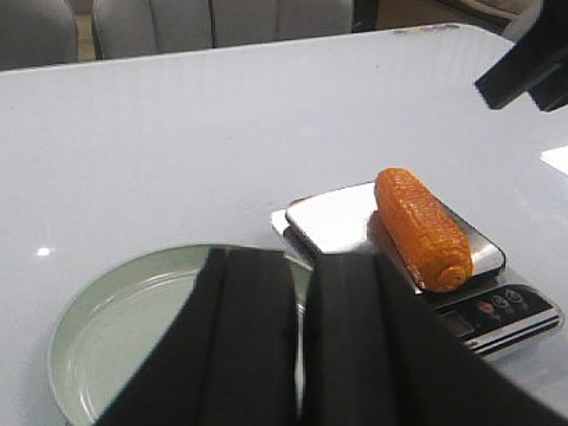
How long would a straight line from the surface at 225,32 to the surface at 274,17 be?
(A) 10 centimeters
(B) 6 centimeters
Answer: A
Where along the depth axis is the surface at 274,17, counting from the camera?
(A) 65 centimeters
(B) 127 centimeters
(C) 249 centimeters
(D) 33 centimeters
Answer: B
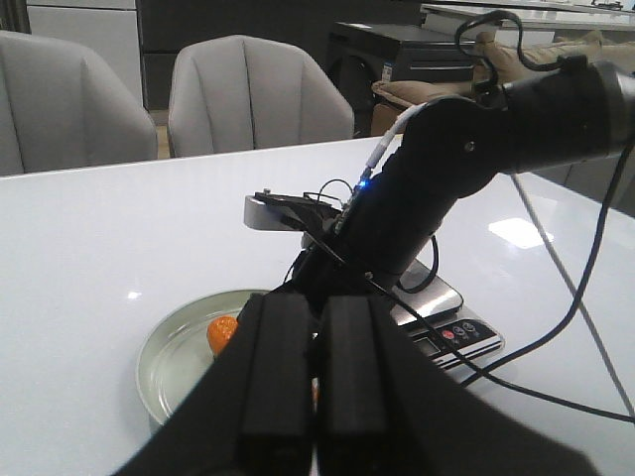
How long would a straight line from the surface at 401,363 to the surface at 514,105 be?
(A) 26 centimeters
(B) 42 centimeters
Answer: A
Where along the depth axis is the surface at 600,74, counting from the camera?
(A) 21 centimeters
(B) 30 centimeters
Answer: B
